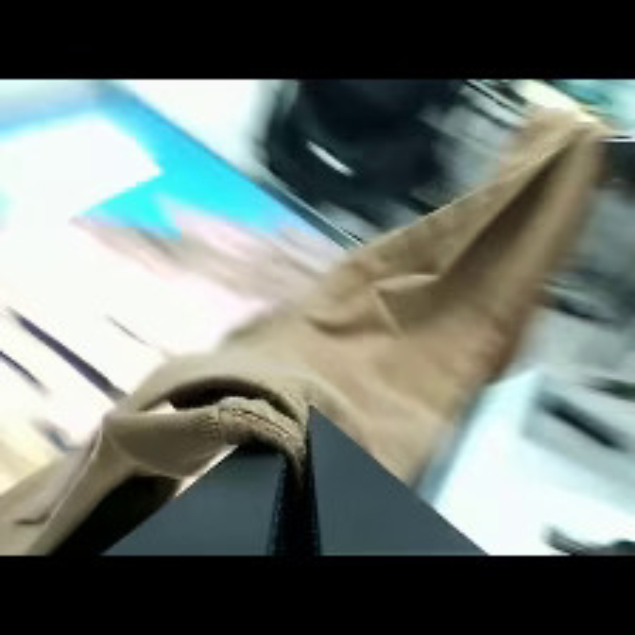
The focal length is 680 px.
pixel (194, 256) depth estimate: 104.3 cm
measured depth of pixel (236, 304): 100.2 cm
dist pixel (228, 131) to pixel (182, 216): 35.2 cm
